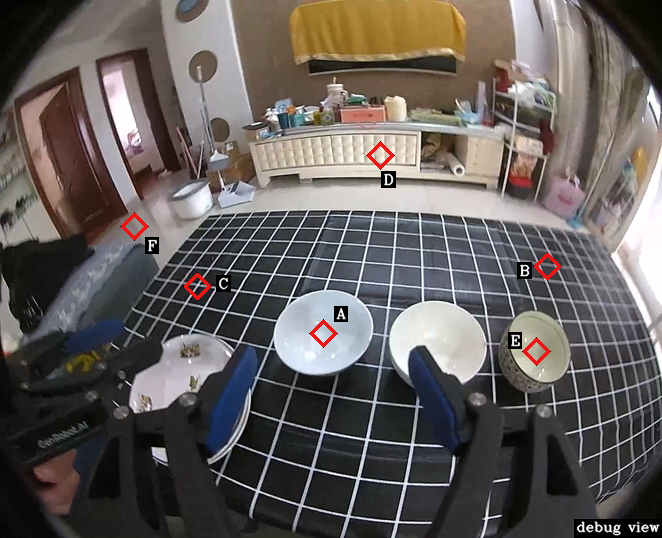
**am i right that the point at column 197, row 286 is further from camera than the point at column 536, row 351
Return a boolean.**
True

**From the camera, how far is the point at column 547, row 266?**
Approximately 35.9 centimeters

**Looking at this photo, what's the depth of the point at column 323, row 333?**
Approximately 31.4 centimeters

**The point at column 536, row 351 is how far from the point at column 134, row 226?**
Approximately 261.4 centimeters

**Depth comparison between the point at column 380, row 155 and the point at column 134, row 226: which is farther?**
The point at column 134, row 226

